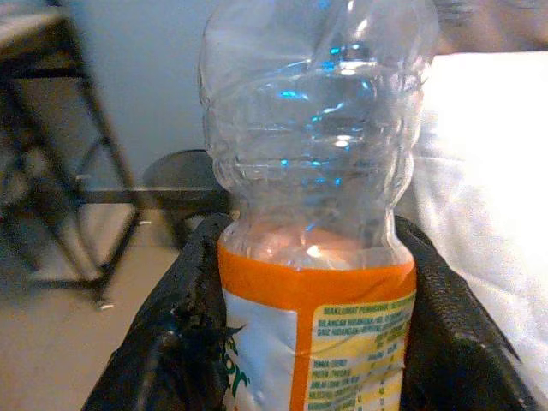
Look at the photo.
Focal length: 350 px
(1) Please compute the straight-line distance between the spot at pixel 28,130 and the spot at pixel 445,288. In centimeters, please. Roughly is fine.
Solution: 101
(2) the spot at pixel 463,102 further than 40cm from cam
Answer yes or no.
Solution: Yes.
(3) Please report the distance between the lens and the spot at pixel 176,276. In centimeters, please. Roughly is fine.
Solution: 7
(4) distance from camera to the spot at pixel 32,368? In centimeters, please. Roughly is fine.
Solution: 84
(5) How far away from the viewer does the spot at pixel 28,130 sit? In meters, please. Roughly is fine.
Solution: 0.83
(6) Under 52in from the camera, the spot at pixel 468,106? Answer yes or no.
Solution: Yes.
